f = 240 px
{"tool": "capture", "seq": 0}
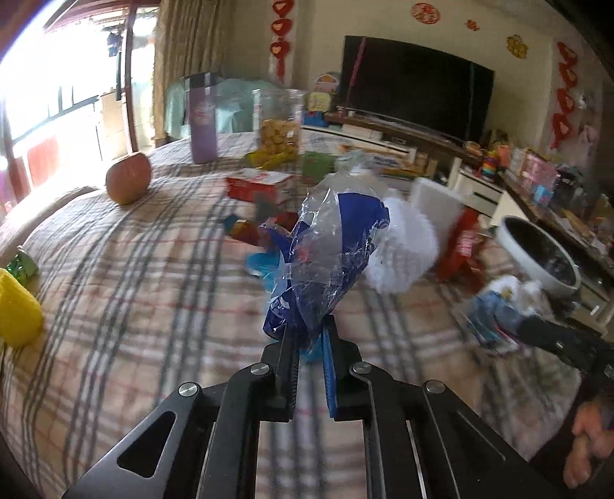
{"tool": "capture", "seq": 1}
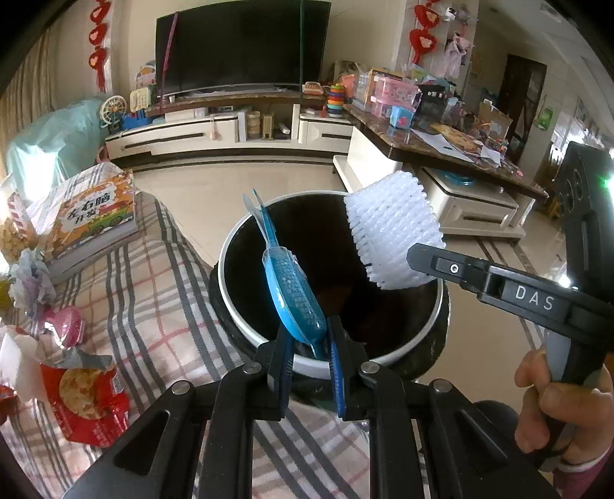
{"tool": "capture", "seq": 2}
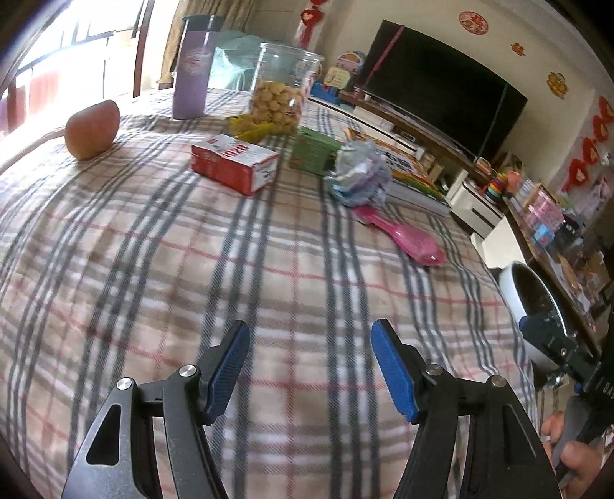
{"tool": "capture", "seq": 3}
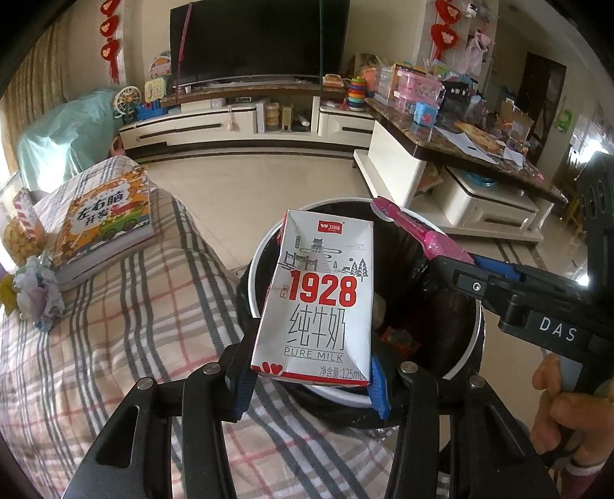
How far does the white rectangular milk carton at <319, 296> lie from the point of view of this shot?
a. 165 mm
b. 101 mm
b
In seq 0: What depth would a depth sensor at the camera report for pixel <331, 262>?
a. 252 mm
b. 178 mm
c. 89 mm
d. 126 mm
d
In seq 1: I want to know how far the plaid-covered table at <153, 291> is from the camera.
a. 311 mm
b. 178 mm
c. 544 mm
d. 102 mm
b
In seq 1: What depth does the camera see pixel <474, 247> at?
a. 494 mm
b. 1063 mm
b
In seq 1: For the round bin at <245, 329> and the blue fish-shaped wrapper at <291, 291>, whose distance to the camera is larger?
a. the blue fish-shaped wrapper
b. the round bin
b
